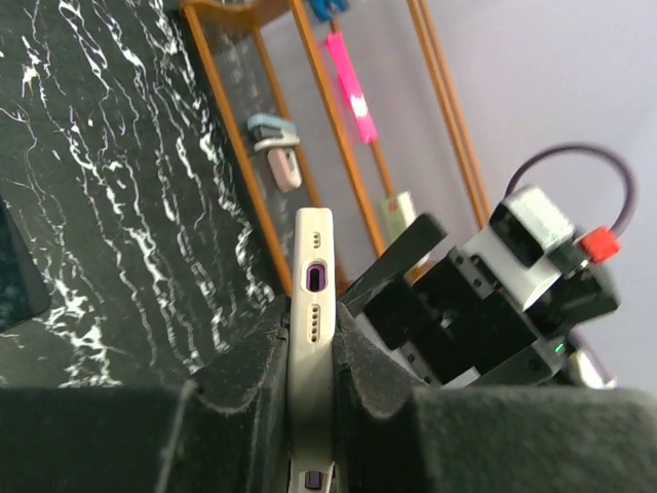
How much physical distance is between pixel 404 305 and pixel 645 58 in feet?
1.813

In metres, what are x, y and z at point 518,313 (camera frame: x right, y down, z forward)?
(0.122, 0.043, 0.287)

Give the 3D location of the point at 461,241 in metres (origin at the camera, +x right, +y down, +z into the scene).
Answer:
(0.222, -0.007, 0.748)

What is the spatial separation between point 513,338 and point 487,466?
0.284m

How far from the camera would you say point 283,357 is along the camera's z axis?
3.82 inches

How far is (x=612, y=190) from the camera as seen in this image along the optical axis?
2.166 feet

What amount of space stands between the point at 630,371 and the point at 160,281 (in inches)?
28.14

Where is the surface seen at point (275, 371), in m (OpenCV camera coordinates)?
(-0.010, 0.024, 0.084)

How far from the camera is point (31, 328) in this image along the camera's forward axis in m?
0.348

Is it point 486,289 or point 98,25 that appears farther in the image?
point 98,25

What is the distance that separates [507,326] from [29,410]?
0.973 feet

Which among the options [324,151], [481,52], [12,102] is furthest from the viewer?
[324,151]

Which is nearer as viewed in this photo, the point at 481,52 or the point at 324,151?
the point at 481,52

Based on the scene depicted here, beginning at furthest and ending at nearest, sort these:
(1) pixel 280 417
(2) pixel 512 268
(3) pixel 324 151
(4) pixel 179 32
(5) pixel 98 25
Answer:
(3) pixel 324 151 > (4) pixel 179 32 > (5) pixel 98 25 > (2) pixel 512 268 > (1) pixel 280 417

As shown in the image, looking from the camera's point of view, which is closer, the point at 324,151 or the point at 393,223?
the point at 393,223

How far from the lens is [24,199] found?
0.369 metres

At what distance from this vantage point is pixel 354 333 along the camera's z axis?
0.346 ft

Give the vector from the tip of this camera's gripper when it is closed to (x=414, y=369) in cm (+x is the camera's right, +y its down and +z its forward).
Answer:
(7.0, 7.2, 18.3)

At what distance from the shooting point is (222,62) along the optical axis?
0.657m

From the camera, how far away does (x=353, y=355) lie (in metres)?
0.091

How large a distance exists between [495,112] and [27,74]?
0.616 m

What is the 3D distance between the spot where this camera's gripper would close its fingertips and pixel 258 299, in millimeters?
477

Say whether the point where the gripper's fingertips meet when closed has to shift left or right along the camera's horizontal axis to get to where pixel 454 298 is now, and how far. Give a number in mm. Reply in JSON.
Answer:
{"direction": "right", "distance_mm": 96}

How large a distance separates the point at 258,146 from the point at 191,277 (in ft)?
0.787

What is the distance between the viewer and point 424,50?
57.2 centimetres

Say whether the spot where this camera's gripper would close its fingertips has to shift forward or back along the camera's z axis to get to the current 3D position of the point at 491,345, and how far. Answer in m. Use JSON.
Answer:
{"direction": "forward", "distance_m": 0.149}

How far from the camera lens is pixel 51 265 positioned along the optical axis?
0.375 m
